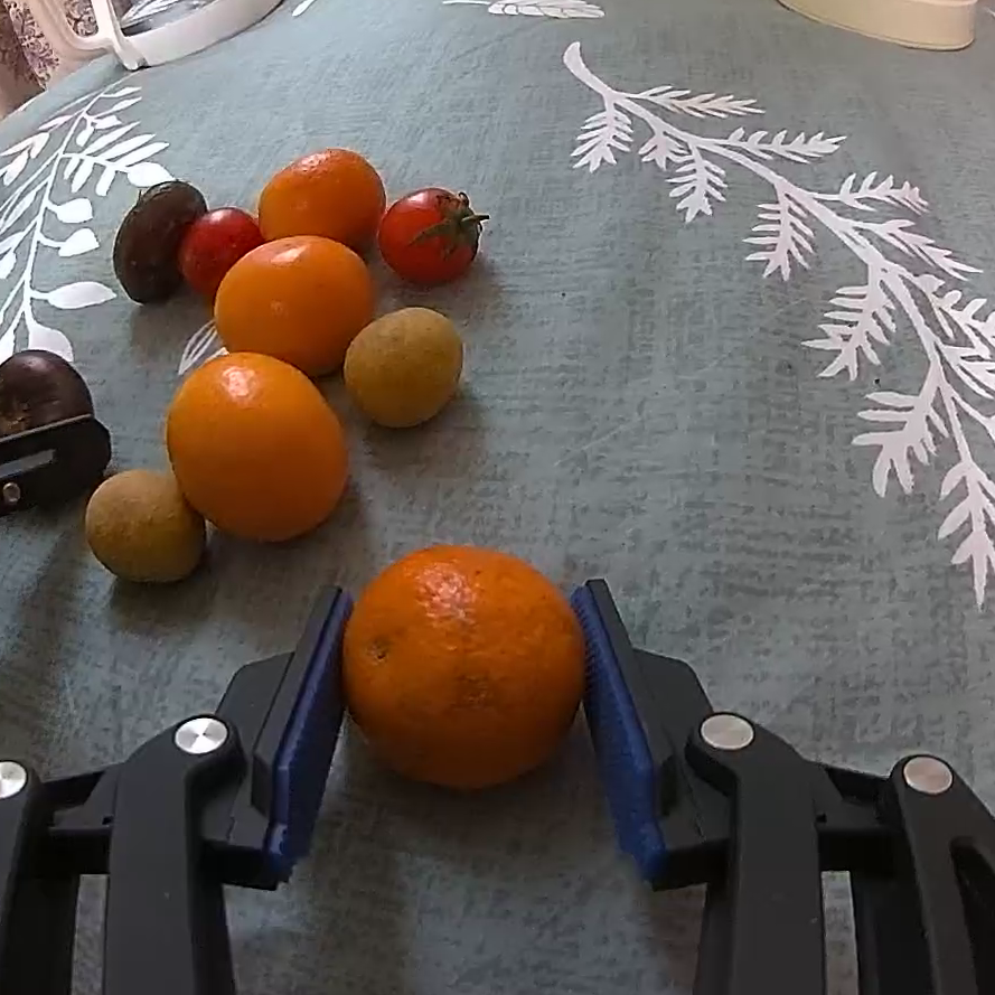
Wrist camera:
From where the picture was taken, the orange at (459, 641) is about 3.6 inches away.
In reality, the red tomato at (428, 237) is 1.1 inches wide.
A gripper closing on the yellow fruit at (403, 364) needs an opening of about 1.1 inches.
